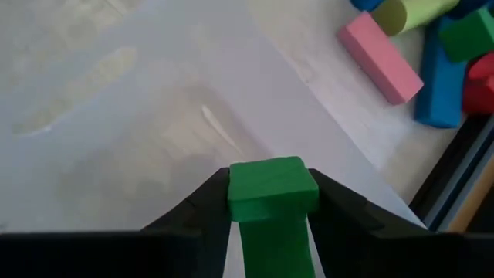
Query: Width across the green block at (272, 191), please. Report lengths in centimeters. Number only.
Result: 3
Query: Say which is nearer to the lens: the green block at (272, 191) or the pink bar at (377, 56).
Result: green block
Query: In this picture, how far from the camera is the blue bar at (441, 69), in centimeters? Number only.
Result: 20
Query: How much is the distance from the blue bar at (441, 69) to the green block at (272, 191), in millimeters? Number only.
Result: 207
